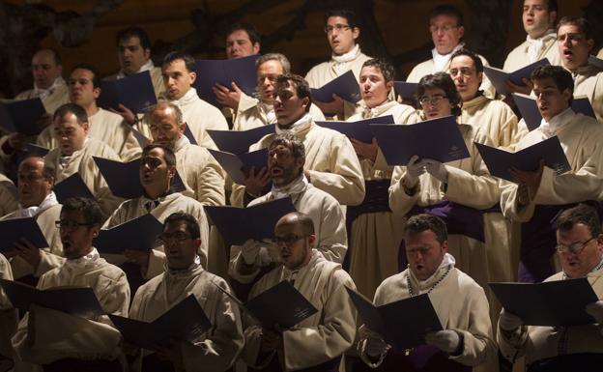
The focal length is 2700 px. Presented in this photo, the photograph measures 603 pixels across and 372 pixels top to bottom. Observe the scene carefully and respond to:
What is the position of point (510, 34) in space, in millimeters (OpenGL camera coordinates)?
(1594, 1156, -20578)

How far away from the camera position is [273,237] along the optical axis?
1355 cm

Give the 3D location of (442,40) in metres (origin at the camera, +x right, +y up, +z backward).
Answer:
(0.92, 0.95, -17.66)

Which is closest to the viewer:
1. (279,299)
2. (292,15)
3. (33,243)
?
(279,299)

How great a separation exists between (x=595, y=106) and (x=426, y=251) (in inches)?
134

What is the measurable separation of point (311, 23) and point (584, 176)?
8234mm

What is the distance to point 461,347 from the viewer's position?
1212cm

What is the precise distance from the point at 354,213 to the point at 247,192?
0.79 metres

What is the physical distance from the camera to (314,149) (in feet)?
50.5

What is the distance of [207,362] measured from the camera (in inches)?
507

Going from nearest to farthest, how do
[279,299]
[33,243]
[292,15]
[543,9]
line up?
[279,299] → [33,243] → [543,9] → [292,15]

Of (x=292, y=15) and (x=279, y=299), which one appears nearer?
(x=279, y=299)

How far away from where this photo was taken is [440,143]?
14.0 meters

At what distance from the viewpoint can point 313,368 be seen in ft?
42.1

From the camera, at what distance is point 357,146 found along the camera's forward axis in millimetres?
15578

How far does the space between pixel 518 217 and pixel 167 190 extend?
2187 millimetres

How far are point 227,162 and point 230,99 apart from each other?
3.10 metres

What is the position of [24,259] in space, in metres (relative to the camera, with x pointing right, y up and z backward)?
(-1.52, -0.40, -14.81)

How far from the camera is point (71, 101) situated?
61.0 feet

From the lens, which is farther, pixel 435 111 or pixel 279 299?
pixel 435 111

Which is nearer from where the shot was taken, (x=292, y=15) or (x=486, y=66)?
(x=486, y=66)

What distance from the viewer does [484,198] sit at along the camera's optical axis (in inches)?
571

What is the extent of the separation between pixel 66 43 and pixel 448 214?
270 inches
